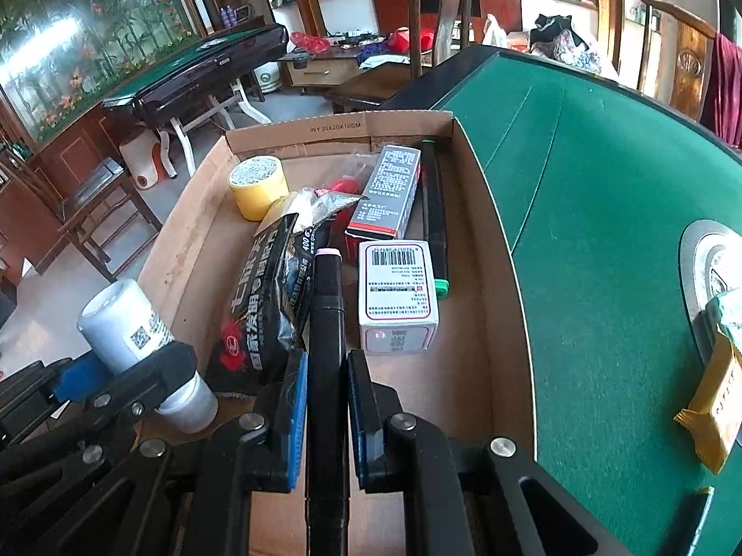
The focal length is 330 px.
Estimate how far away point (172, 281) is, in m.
0.214
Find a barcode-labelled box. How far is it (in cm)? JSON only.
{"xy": [399, 310], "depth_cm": 13.9}
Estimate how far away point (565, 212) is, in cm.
20.1
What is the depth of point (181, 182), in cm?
196.3
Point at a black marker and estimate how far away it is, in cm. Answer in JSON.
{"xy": [328, 487], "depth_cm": 9.4}
